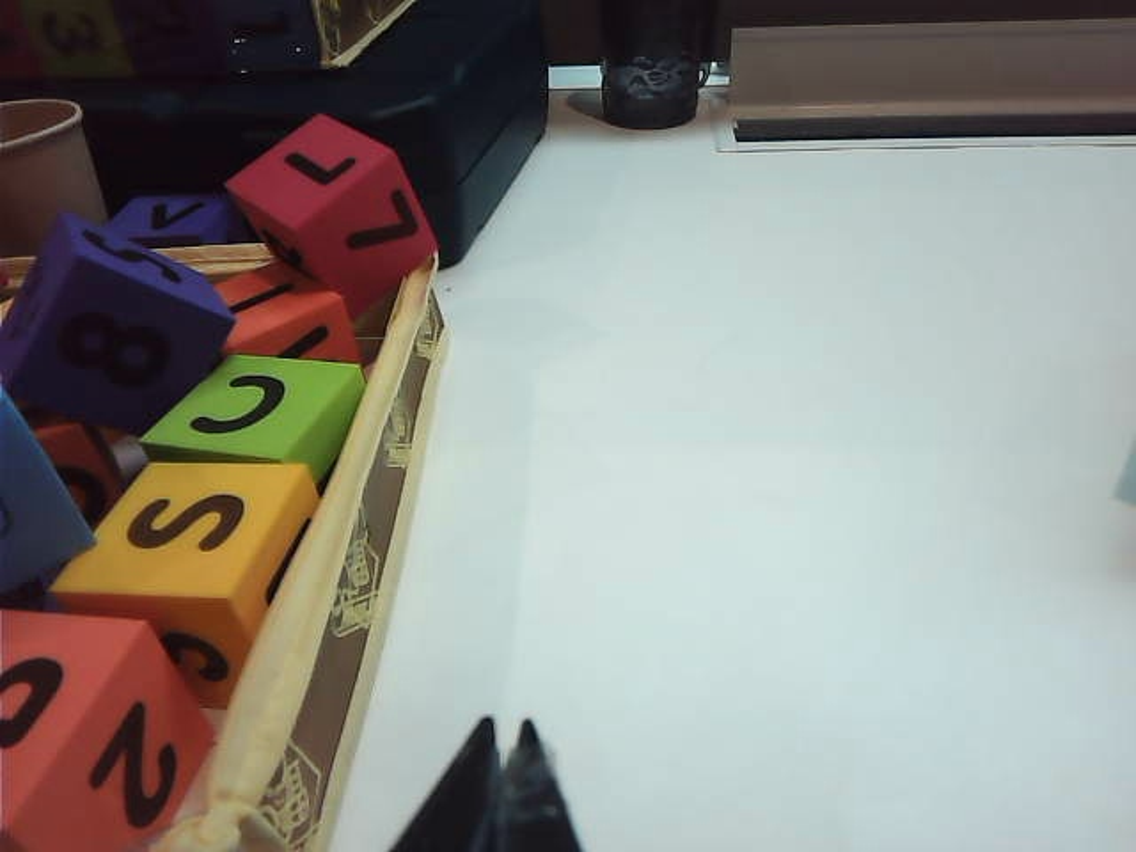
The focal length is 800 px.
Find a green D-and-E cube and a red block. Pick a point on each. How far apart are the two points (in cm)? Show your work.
Green D-and-E cube: pixel (261, 409), depth ≈ 25.4 cm
Red block: pixel (329, 199), depth ≈ 29.8 cm
Offset in the image plane ≈ 7.9 cm
Depth offset = 29.8 − 25.4 = 4.4 cm
Total distance = √(offset in the image plane² + depth offset²) = √(7.9² + 4.4²) = 9.0 cm
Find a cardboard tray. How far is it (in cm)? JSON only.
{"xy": [267, 790], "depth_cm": 17.0}
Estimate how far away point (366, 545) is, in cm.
25.1
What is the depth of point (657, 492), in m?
0.295
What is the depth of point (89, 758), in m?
0.172
